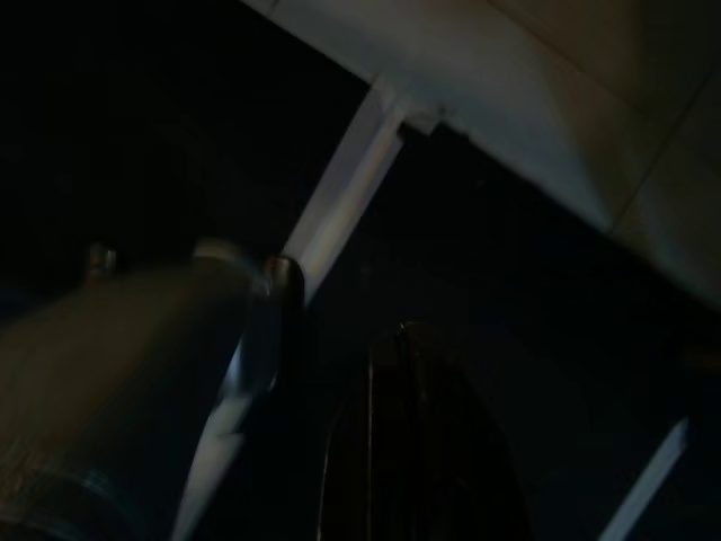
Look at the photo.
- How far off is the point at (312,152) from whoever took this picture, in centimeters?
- 62.2 cm.
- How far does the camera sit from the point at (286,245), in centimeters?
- 63.3 cm.
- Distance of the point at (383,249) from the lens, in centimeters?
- 64.1 cm.
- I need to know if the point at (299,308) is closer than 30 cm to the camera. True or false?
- False.
